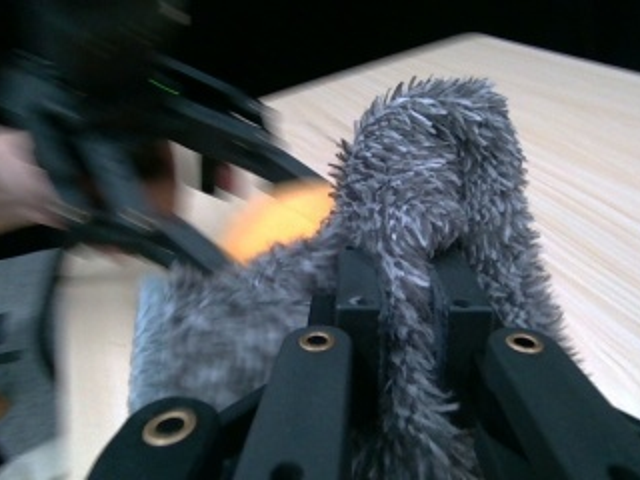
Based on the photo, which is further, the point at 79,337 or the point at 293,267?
the point at 79,337

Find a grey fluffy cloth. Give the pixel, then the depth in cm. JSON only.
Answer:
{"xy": [429, 169], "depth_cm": 9.4}

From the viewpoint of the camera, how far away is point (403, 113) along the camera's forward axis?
0.340ft

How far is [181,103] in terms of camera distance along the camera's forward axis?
234 mm

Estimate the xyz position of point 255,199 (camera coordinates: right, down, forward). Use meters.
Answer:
(-0.055, -0.036, 0.383)

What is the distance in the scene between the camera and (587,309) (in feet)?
0.77

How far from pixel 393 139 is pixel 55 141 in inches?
6.81

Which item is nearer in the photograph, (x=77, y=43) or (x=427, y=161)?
(x=427, y=161)

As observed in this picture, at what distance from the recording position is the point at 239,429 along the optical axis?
0.07 m

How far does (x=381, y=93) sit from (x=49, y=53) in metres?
0.38

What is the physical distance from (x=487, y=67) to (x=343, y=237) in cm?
53.0

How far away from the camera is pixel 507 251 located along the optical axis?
0.09m

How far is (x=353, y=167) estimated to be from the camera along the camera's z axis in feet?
0.33

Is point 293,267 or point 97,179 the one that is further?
point 97,179

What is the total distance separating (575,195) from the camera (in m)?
0.31

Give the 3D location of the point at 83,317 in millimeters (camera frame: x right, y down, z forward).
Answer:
(-158, 52, 303)

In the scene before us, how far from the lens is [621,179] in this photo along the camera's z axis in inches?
12.59

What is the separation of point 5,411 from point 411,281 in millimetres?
1324
